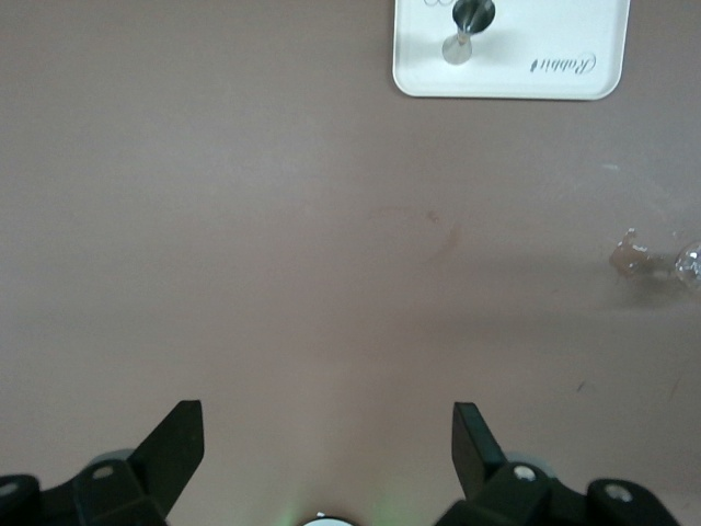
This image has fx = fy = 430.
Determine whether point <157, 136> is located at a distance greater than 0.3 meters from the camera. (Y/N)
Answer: Y
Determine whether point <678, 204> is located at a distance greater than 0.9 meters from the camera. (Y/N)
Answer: N
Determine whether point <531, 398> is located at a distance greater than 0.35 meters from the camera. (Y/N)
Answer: Y
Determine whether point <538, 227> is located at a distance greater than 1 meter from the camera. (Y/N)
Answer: N
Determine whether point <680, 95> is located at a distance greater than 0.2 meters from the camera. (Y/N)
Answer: Y
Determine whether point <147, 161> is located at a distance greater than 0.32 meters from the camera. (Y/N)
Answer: Y
